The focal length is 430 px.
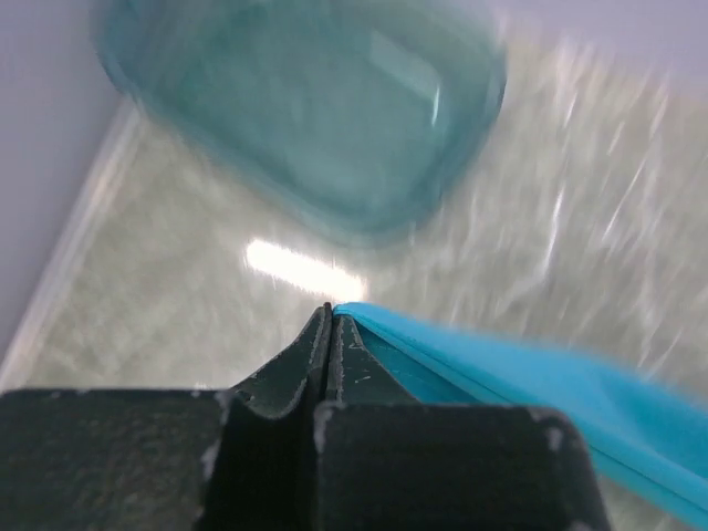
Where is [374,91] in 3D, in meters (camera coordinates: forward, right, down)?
(0.499, 0.025, -0.205)

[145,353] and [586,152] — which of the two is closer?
[145,353]

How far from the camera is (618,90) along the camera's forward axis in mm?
503

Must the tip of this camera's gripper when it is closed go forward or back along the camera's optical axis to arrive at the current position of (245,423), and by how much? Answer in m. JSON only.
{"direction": "back", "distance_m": 0.108}

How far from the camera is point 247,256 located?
1.538 feet

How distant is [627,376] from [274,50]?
533mm

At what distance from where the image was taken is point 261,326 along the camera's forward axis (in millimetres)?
458

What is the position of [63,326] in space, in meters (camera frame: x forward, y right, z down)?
(0.457, -0.308, 0.062)

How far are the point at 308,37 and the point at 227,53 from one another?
9.7 cm

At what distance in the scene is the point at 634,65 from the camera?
0.481 m

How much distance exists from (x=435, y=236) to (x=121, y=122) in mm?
384

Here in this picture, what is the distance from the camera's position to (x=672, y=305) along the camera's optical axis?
465mm

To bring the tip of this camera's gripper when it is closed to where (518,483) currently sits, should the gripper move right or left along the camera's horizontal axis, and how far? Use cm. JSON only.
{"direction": "right", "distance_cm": 1.7}

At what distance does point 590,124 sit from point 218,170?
42.9 cm

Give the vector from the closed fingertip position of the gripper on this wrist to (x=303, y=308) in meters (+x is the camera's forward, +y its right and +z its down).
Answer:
(0.312, -0.046, 0.025)

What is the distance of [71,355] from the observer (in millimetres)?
452

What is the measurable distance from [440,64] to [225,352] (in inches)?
16.03

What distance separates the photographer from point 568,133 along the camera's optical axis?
49.4cm

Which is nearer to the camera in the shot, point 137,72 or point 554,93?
point 137,72

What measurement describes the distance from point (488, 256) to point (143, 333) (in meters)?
0.379

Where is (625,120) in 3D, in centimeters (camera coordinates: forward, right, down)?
(49.7, 31.7, -17.2)

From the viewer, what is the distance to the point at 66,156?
45.0cm

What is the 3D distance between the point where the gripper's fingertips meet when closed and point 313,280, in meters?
0.318

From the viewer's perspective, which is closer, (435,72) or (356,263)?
(356,263)

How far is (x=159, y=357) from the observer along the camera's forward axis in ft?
1.483
